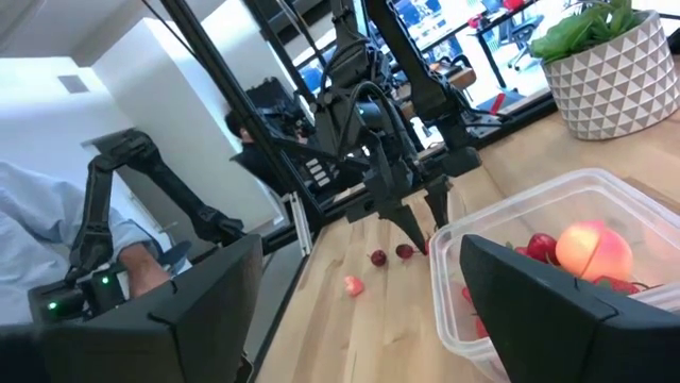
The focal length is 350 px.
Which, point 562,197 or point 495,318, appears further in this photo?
point 562,197

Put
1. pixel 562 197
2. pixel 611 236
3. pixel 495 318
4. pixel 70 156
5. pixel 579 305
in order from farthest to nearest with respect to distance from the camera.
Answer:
pixel 70 156 > pixel 562 197 > pixel 611 236 > pixel 495 318 > pixel 579 305

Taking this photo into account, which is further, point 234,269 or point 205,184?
point 205,184

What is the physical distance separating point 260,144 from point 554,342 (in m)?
0.72

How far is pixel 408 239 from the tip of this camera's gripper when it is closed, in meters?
0.45

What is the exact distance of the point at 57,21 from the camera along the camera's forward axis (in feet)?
11.12

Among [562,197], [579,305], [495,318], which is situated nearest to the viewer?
[579,305]

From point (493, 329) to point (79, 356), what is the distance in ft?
0.29

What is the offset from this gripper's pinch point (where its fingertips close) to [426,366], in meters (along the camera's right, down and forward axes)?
(0.072, 0.143, 0.211)

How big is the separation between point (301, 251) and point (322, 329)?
308mm

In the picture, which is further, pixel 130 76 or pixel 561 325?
pixel 130 76

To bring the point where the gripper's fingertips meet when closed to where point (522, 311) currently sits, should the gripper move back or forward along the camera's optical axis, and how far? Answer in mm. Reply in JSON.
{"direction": "back", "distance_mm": 30}

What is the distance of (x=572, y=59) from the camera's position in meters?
0.45

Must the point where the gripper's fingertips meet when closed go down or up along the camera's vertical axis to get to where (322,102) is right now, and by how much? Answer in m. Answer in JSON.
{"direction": "up", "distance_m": 0.121}

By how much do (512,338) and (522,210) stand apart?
0.952 feet

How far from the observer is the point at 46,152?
3255 millimetres

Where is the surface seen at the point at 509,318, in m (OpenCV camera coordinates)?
(0.042, 0.031, 0.084)

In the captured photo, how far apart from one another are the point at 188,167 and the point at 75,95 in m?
1.33

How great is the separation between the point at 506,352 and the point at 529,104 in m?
0.73

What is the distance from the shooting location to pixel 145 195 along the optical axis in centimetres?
364.2

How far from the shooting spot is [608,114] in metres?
0.45

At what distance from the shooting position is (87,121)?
3.61 m

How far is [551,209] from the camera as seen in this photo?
0.33 m

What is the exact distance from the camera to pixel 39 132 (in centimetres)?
327.6

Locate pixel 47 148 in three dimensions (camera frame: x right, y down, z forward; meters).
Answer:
(-2.781, -0.423, 3.274)

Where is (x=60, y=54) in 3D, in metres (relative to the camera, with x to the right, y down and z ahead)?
(-3.033, -1.505, 3.736)

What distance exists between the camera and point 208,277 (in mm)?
74
